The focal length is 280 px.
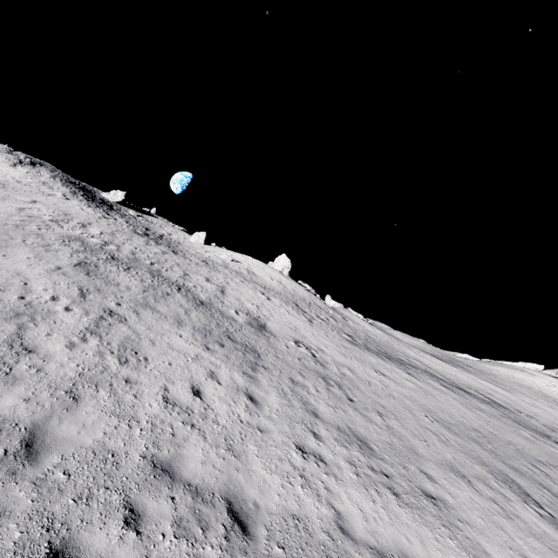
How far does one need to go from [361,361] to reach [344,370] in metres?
4.07

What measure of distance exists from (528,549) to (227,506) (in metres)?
8.93

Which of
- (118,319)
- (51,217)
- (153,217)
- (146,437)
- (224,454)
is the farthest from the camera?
(153,217)

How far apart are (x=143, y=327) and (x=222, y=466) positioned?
7067 millimetres

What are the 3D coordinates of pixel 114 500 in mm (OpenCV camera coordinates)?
(-2860, 3846, 4855)

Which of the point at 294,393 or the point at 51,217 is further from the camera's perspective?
the point at 51,217

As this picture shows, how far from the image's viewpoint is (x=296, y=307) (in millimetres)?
29453

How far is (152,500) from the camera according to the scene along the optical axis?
5121mm

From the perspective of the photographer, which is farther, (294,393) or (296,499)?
(294,393)

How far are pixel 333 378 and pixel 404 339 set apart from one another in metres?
42.5

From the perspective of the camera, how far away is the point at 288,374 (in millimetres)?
12742

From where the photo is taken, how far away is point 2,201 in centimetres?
2055

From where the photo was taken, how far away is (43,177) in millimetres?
34719

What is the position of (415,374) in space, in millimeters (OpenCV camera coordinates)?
(11080, 7753, 22656)

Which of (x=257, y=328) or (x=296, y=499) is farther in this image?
(x=257, y=328)

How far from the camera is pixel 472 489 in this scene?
381 inches

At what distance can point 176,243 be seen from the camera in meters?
39.4

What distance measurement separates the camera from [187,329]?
1314cm

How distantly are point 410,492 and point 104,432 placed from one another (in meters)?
8.54

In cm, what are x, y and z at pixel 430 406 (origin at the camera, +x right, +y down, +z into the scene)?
(876, 740, 1616)

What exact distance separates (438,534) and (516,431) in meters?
16.7

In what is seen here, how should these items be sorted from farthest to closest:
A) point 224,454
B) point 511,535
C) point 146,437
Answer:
point 511,535 → point 224,454 → point 146,437

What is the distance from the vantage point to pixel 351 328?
3338 centimetres
